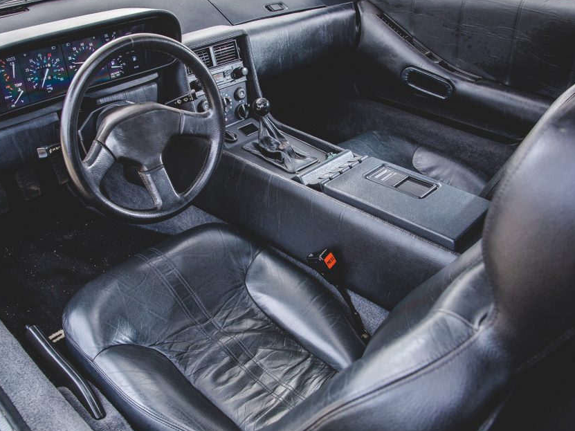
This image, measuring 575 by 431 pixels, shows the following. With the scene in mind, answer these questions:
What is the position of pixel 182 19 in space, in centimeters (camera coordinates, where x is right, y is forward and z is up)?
(-44, 221, 83)

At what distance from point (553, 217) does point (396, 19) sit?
2416mm

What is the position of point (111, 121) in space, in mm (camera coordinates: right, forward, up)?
(-484, 1442, 258)

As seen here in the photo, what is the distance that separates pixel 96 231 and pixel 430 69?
69.6 inches

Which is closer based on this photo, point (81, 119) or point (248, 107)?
point (81, 119)

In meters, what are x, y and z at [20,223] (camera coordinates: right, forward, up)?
(-1.12, 2.23, -0.03)

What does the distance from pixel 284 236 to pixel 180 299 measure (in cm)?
42

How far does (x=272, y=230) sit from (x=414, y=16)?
1.51 metres

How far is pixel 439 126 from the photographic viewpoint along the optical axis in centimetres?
268

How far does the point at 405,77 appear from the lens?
2.72 metres

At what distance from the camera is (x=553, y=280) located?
1.88 feet

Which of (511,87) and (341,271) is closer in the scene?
(341,271)

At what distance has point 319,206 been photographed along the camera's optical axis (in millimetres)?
1645

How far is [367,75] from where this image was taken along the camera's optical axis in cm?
291

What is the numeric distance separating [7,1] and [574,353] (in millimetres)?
2155

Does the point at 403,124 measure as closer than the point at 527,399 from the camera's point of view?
No

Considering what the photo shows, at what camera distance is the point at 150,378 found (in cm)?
129

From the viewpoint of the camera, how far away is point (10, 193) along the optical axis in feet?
6.99

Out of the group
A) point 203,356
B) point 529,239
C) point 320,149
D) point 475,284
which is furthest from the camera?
point 320,149

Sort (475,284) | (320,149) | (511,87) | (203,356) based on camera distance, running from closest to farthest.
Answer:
(475,284), (203,356), (320,149), (511,87)

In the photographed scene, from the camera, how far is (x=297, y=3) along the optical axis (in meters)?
2.64

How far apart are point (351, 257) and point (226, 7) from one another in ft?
4.63

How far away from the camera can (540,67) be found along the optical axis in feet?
7.56
